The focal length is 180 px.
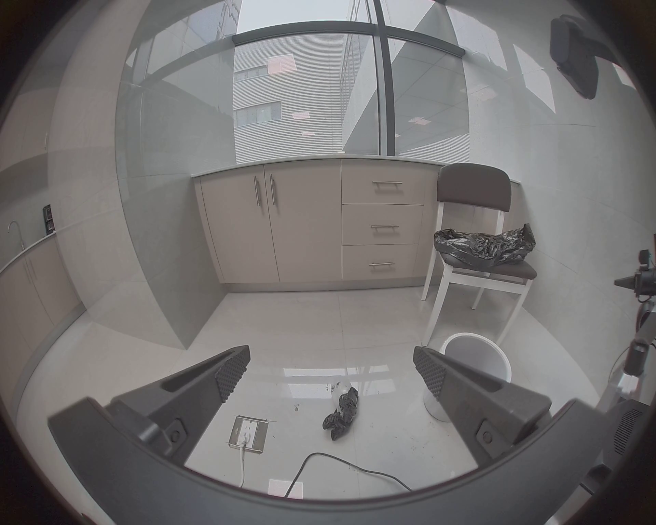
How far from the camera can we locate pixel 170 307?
61.1 centimetres

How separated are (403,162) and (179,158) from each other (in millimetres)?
1109

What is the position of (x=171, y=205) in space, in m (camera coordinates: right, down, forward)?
(-0.718, -0.260, 0.619)

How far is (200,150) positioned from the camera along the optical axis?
30.18 inches

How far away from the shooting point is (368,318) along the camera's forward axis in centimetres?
90.1

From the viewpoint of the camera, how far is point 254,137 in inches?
44.09

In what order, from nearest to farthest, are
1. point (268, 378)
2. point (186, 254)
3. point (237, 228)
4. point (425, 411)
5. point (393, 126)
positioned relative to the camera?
point (425, 411), point (268, 378), point (186, 254), point (237, 228), point (393, 126)

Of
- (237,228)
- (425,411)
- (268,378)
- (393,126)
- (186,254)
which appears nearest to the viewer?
(425,411)

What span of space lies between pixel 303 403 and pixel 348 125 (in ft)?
5.336

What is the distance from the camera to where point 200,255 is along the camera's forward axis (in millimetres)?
852

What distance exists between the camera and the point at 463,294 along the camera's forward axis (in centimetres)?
100.9

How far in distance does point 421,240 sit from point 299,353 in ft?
2.889

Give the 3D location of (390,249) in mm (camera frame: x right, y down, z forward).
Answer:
(356, -71, 969)

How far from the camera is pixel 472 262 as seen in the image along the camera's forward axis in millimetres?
466

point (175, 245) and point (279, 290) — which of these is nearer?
point (175, 245)

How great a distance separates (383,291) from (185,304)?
1.141 metres

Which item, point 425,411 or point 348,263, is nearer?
point 425,411

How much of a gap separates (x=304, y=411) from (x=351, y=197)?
0.921 meters

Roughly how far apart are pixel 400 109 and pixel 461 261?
50.17 inches

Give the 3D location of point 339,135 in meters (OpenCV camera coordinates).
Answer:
(0.087, -0.938, 1.127)

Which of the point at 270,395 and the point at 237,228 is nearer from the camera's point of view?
the point at 270,395

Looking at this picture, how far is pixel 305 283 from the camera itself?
43.94 inches

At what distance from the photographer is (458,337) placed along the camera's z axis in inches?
17.77
